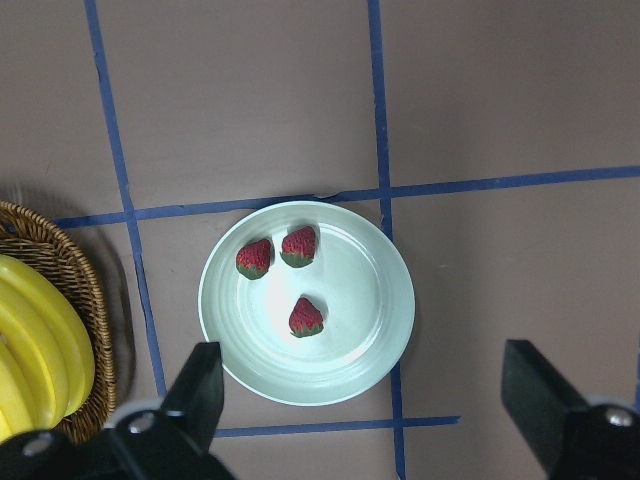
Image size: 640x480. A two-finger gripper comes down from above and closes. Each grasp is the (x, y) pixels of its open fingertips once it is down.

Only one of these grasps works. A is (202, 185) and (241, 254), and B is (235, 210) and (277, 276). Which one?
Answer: B

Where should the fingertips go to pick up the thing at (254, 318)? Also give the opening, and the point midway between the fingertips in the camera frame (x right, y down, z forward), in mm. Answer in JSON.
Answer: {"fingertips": [[247, 194], [286, 279]], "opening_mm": 87, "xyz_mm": [-56, 0, 431]}

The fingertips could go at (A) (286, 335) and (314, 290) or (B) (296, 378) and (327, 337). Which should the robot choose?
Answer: A

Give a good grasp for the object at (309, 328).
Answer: [[280, 307], [335, 319]]

